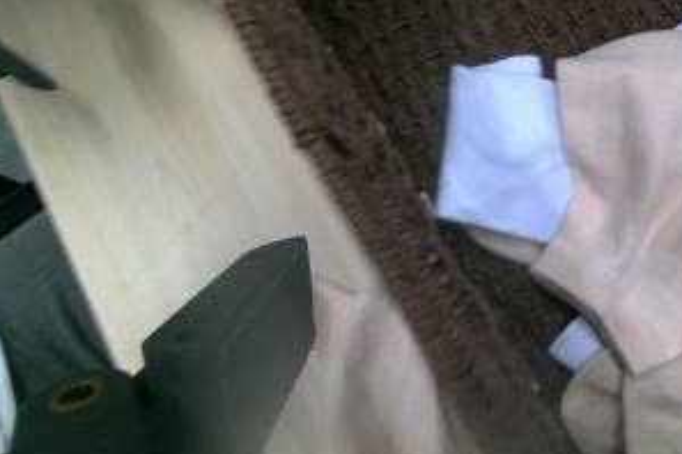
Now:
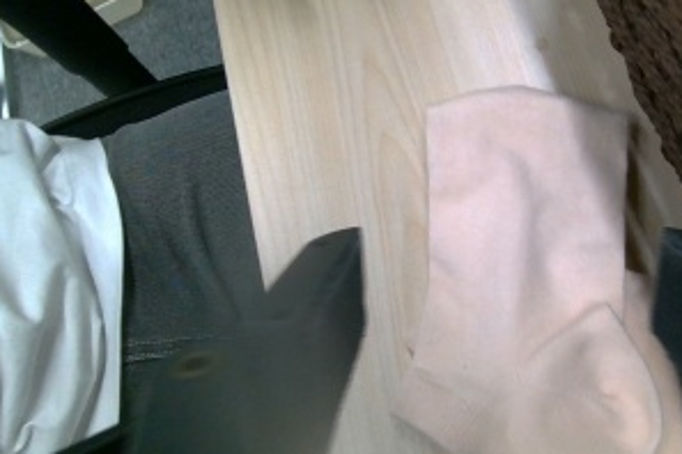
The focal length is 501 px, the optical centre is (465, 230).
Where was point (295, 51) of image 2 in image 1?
[100, 170]
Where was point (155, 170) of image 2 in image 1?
[19, 287]
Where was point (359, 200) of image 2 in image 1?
[179, 284]
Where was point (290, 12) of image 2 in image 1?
[88, 136]
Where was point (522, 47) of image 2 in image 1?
[281, 128]
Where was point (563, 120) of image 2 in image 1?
[313, 188]
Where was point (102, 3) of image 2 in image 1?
out of view
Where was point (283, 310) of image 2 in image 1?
on the gripper
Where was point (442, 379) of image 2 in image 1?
hidden
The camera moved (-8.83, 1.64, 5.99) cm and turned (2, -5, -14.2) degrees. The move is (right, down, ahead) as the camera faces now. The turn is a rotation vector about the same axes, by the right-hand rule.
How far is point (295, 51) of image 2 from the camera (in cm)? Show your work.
Match in image 1: (100, 170)
Lens distortion: small
Corrected for the turn = (100, 170) rotated by (-2, 5, 14.2) degrees = (186, 113)
Disparity in x = 186 - 295 = -109 px
Pixels from centre = 186 - 465 = -279 px
Depth = (focal length * move right - pixels from centre * move ahead) / disparity = (501 * (-8.83) - (-279) * 5.99) / (-109) = (-4423.83 - (-1671.21)) / (-109) = -2752.62 / (-109) = 25.3 cm
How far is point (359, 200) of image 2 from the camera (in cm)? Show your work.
Match in image 1: (179, 284)
Lens distortion: small
Corrected for the turn = (179, 284) rotated by (-2, 5, 14.2) degrees = (227, 235)
Disparity in x = 227 - 359 = -132 px
Pixels from centre = 227 - 465 = -238 px
Depth = (focal length * move right - pixels from centre * move ahead) / disparity = (501 * (-8.83) - (-238) * 5.99) / (-132) = (-4423.83 - (-1425.62)) / (-132) = -2998.21 / (-132) = 22.7 cm
